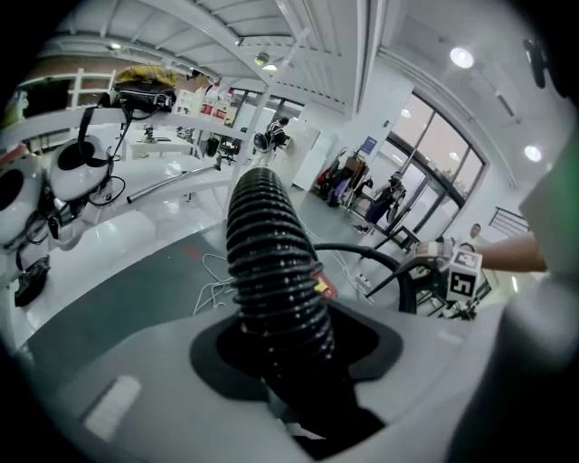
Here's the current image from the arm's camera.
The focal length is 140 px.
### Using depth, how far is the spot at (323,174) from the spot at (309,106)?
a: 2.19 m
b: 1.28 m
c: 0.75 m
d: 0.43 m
a: 2.19 m

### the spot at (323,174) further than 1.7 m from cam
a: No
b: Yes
b: Yes

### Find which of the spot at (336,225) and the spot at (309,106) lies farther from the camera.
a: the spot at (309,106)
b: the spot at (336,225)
a: the spot at (309,106)

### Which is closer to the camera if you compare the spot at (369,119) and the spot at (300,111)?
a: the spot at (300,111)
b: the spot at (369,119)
b: the spot at (369,119)

